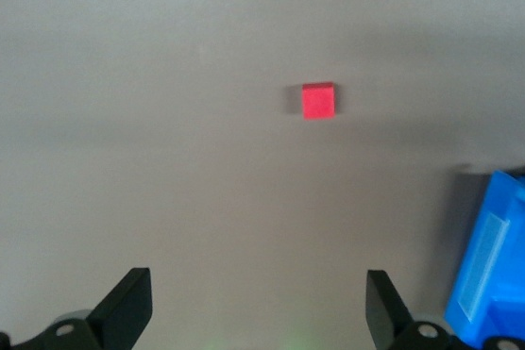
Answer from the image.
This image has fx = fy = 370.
[request] Describe the move, relative to the hand, that would put the fingertips at the red cube. (in cm) Number only. Use signs: + is right and down and forward.
[reply] (4.9, -10.6, 24.1)
